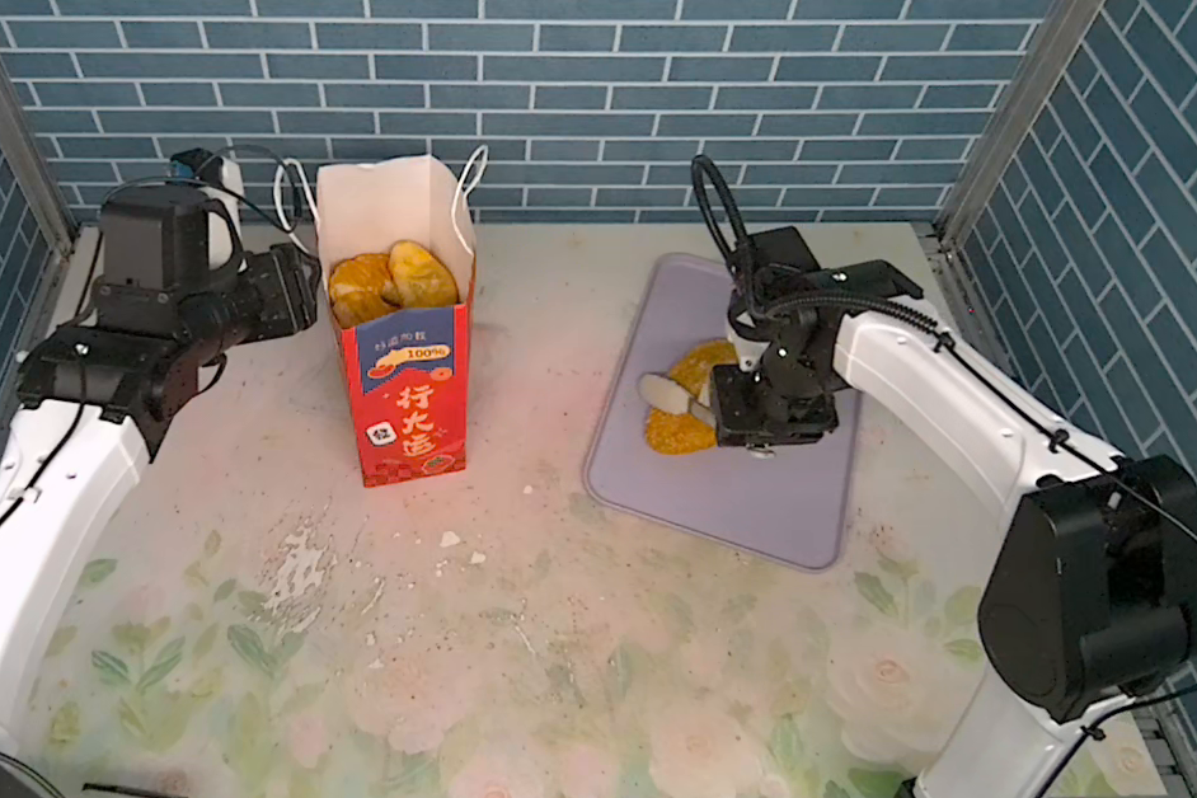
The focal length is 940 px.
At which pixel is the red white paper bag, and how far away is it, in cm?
(393, 242), 102.8 cm
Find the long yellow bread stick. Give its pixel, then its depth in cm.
(416, 278), 98.7 cm
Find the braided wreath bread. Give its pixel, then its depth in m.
(356, 297), 0.968 m
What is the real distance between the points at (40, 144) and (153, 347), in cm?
77.0
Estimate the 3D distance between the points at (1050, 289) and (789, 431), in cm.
49.9
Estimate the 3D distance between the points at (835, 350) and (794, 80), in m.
0.562
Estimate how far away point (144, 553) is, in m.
0.956
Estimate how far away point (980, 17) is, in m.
1.047
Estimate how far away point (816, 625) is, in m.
0.906
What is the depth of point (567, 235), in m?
1.242
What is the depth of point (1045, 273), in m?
1.095
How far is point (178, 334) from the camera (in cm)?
58.8
